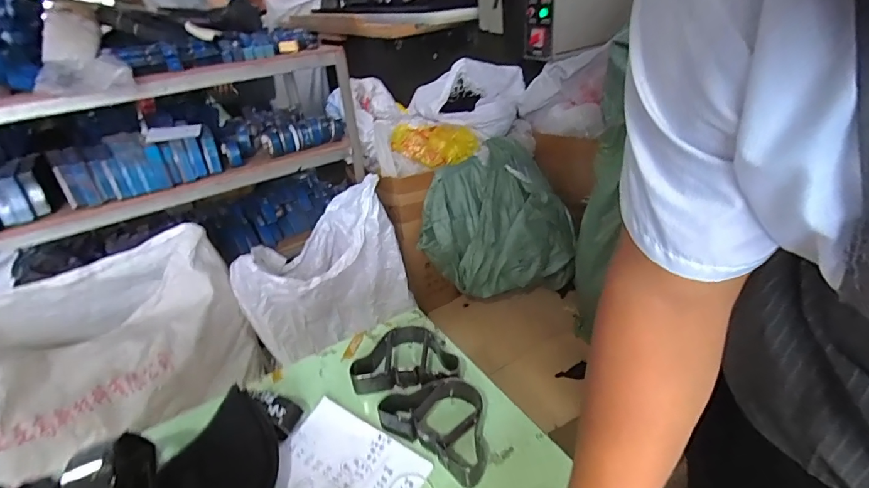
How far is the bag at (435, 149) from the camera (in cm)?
159.8
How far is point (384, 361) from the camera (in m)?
0.532
